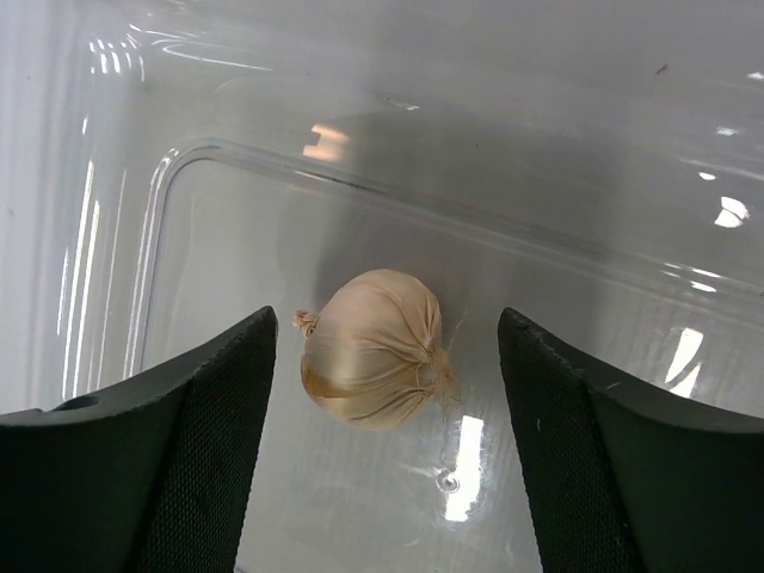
Edge to edge, how wide is the beige bulb? Measure in mm.
Answer: Roughly 41mm.
How far does the camera sit from the beige bulb? Measure in mm.
Answer: Roughly 124mm.
